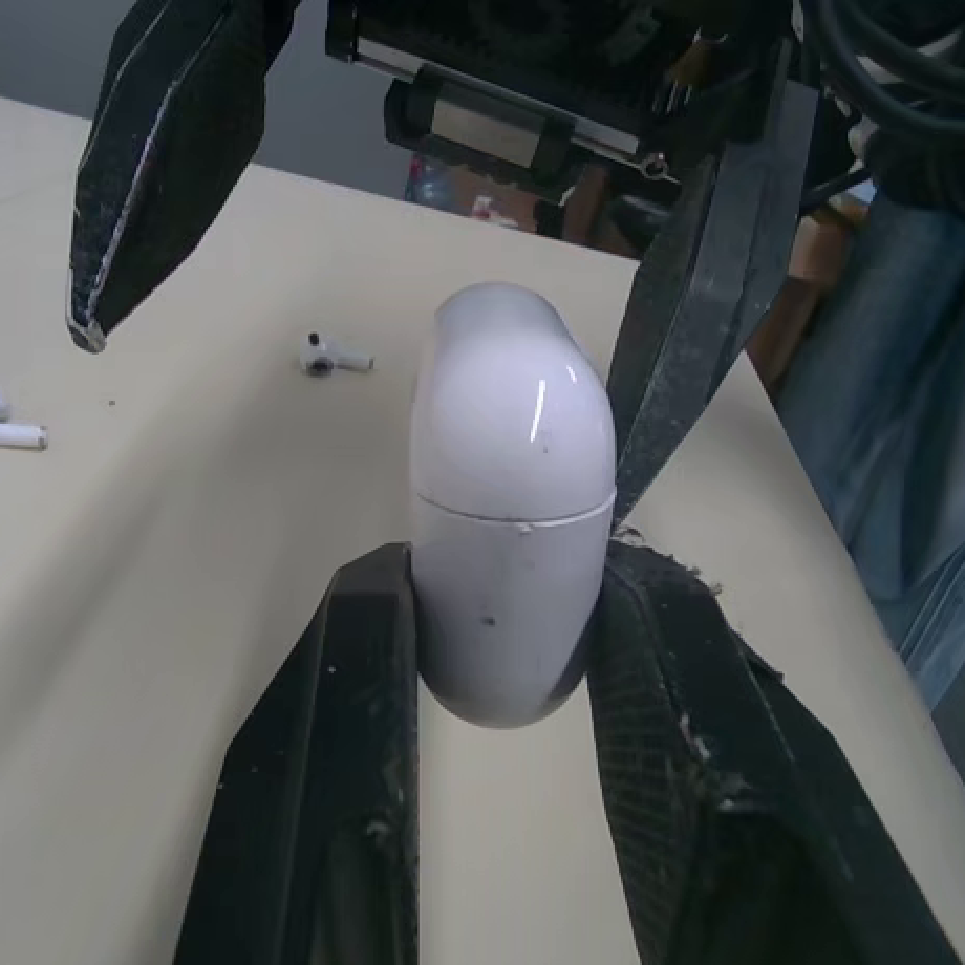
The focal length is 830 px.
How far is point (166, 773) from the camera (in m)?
0.156
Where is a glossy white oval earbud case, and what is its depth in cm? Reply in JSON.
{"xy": [510, 420], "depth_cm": 7.4}
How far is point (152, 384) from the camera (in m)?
0.276
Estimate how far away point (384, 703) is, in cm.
6.6
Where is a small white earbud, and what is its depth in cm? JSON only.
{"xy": [319, 357], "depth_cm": 31.0}
